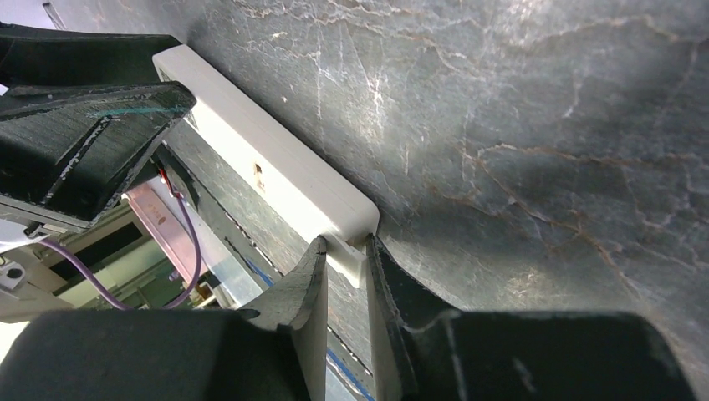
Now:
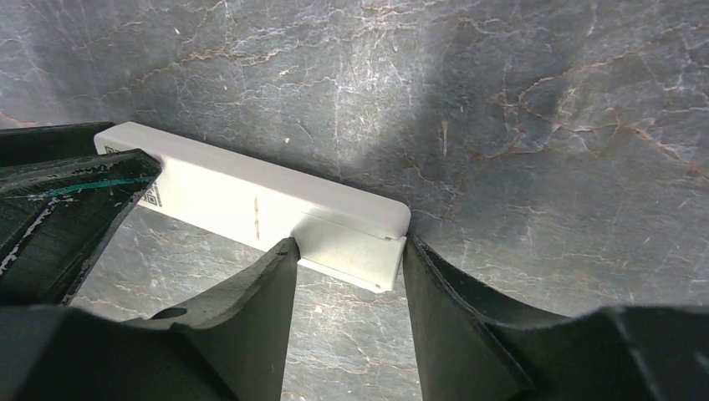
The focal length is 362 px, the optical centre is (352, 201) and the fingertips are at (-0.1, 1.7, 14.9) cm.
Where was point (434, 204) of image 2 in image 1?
[396, 211]
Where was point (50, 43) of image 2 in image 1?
out of view
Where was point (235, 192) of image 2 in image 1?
[242, 148]
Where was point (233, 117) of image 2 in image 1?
[246, 61]
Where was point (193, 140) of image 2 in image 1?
[220, 74]
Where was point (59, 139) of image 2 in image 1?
[127, 47]
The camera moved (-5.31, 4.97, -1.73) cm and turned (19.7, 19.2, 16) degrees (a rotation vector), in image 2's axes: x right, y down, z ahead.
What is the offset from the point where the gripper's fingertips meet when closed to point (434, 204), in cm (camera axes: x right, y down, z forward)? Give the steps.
In image 1: (396, 211)
Lens distortion: small
With the camera's turn undone = (396, 211) rotated by (-19.7, -19.2, -16) degrees = (292, 347)
Shift in y = 347 - 204 = 143 px
Pixels from centre = 347 - 201 = 146 px
Depth = (focal length * move down - pixels from centre * move ahead) / shift = (362 * 4.97 - 146 * (-1.73)) / 143 = (1799.14 - (-252.58)) / 143 = 2051.72 / 143 = 14.3 cm
Right of the camera = (x - centre x) * depth / focal length = (434 - 352) * 14.3 / 362 = 3.2 cm
Down from the camera = (y - centre y) * depth / focal length = (204 - 201) * 14.3 / 362 = 0.1 cm
From the fingertips = (right, down, depth) - fingertips = (3.2, 0.1, 14.3) - (-0.1, 1.7, 14.9) = (3.3, -1.6, -0.6) cm
Would closing now pinch that exact spot? maybe
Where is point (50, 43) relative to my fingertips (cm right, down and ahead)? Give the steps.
In image 1: out of view, so can't triangulate
Depth ~ 17.7 cm
Right of the camera ~ -14.9 cm
Down from the camera ~ -7.8 cm
From the fingertips = (right, down, depth) - fingertips = (-14.9, -7.8, 17.7) - (-0.1, 1.7, 14.9) = (-14.8, -9.5, 2.8) cm
Would closing now pinch that exact spot? no
